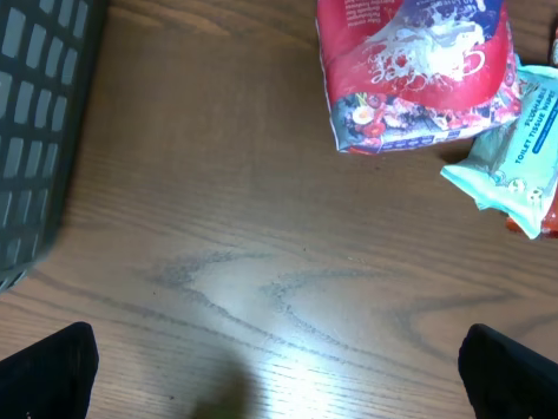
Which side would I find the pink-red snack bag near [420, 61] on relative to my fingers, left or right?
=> right
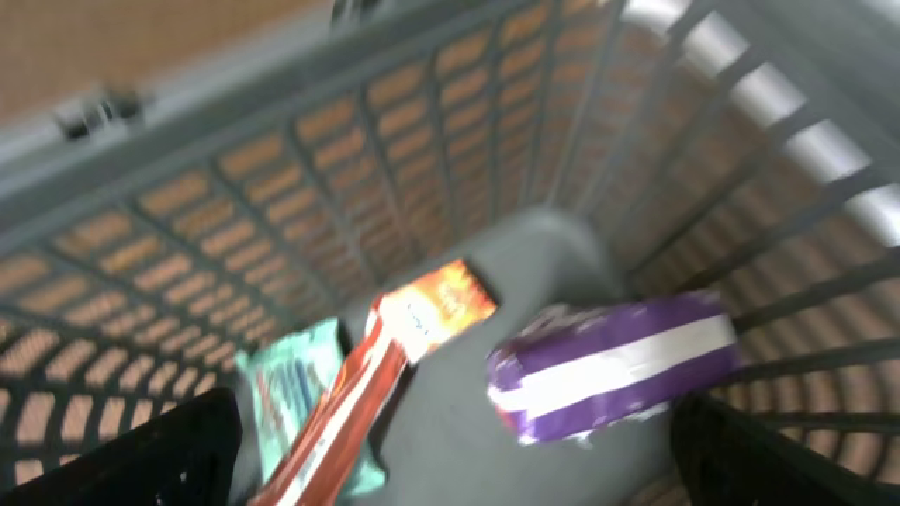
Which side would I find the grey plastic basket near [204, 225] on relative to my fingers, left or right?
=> left
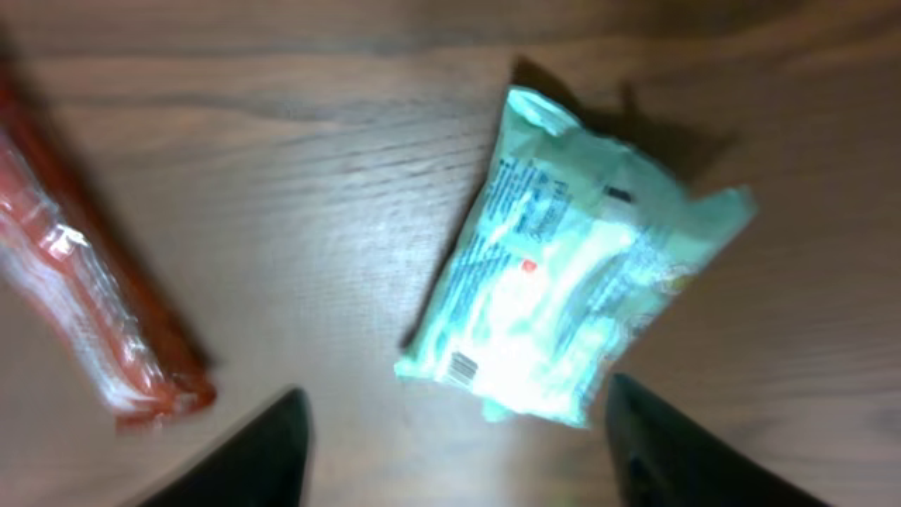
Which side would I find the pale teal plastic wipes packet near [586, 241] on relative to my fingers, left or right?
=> right
